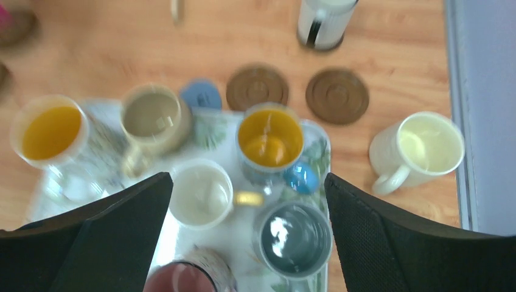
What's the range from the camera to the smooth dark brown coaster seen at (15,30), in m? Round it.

About 0.51 m.

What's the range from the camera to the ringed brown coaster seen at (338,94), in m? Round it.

About 0.46 m.

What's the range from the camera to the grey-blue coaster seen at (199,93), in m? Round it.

About 0.47 m.

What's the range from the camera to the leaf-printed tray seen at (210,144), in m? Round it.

About 0.44 m.

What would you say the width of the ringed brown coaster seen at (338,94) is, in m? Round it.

About 0.11 m.

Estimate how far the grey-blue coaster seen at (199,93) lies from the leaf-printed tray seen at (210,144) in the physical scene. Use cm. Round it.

About 10 cm.

